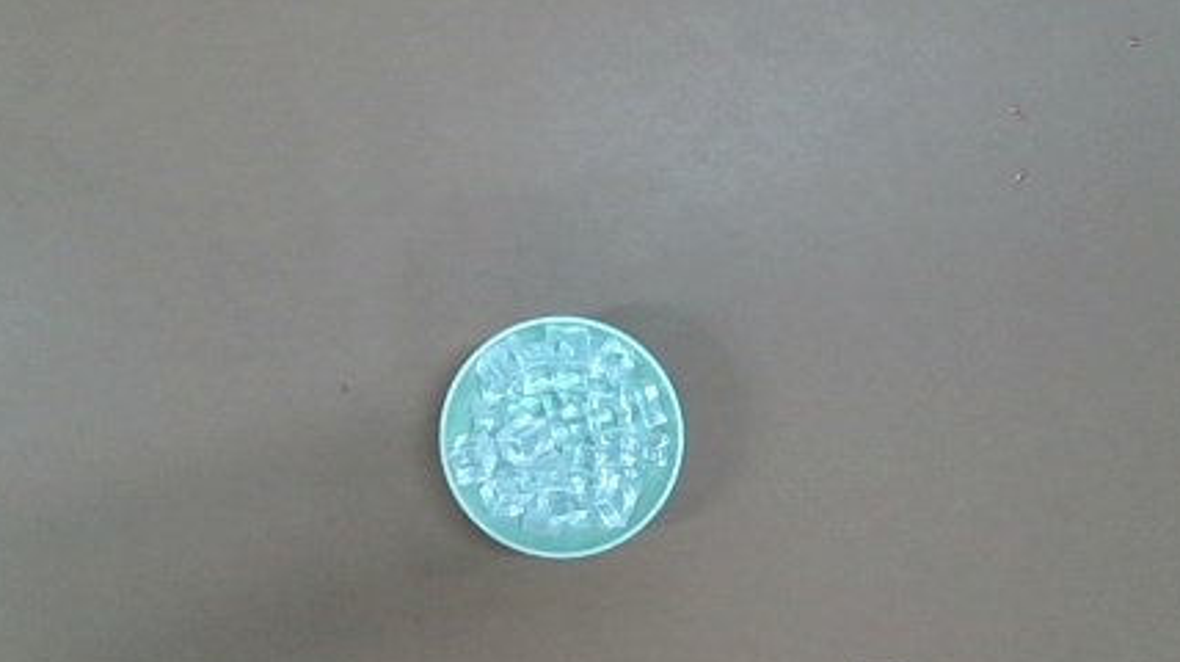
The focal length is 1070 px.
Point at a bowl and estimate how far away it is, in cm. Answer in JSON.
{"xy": [461, 464], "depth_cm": 60.0}
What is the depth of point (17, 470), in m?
0.640
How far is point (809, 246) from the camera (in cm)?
63.8
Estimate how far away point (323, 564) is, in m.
0.644
